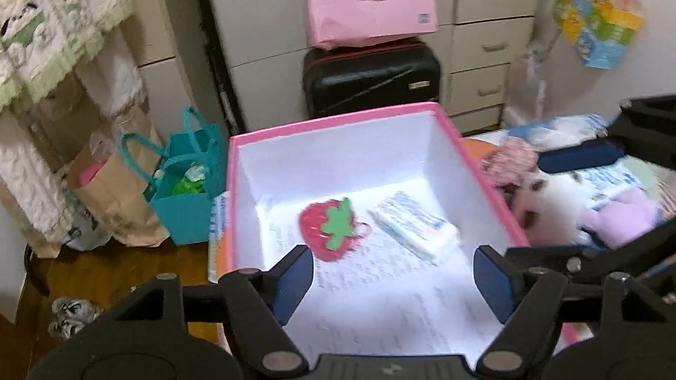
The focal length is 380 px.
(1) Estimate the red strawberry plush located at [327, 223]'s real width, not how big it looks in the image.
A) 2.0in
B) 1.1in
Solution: A)
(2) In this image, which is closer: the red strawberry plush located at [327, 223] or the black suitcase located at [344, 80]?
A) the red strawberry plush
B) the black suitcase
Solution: A)
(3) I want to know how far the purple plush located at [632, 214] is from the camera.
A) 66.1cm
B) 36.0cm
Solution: B)
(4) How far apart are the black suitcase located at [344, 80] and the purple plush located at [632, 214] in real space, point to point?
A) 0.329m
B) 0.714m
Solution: B)
